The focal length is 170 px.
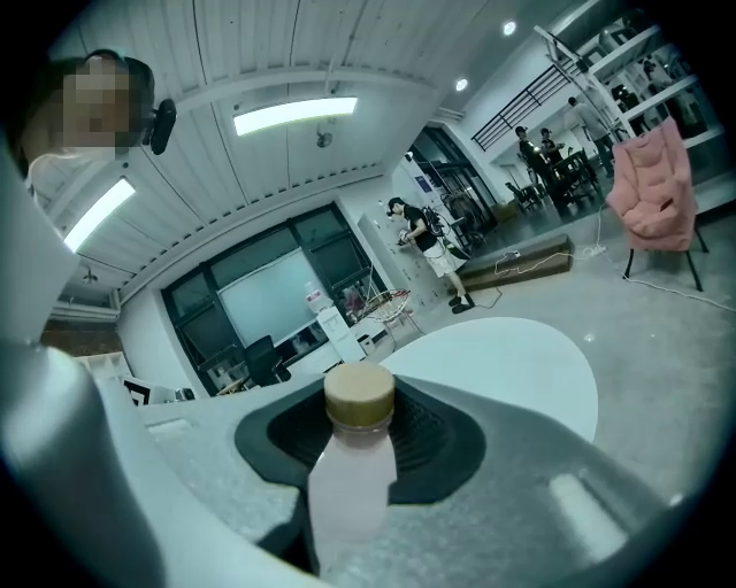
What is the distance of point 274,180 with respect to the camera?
7.207 ft

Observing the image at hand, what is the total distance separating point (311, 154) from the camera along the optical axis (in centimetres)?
210.6

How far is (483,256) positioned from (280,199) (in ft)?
11.936

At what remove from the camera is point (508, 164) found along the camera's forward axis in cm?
341.4

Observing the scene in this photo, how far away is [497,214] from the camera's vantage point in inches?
158.93

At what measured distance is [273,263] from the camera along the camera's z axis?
2782mm

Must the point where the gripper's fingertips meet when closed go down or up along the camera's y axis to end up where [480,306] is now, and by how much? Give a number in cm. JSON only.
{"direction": "down", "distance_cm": 13.7}

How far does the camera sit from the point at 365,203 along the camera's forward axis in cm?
309.2

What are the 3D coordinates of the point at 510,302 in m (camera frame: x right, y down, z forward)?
(1.505, 0.131, 1.498)

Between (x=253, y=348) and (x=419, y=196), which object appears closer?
(x=253, y=348)

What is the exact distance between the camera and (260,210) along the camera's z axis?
2.403 m

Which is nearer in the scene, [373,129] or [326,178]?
[373,129]

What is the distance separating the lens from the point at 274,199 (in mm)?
2494

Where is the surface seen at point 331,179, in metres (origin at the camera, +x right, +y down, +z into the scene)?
(-0.611, -2.038, 2.868)

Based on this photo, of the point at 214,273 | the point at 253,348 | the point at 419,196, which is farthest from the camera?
the point at 419,196

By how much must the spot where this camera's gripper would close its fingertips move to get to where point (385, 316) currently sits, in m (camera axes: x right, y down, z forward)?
(0.240, 0.243, 1.812)

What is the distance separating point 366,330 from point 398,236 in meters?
1.575

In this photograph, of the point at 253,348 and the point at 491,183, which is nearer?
the point at 253,348

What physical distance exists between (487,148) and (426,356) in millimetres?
6139

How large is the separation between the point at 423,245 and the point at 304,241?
2.054 metres

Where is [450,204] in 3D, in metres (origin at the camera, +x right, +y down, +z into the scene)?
(2.141, -2.140, 3.863)

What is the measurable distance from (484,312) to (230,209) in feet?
12.133

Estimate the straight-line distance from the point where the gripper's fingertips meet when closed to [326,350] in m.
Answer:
2.611

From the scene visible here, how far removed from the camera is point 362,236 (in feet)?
9.722

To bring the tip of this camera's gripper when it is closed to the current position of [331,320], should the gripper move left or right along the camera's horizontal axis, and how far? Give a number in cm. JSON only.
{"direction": "left", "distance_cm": 43.8}

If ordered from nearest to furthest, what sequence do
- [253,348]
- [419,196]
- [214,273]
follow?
[253,348]
[214,273]
[419,196]

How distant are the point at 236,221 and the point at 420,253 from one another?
9.805 ft
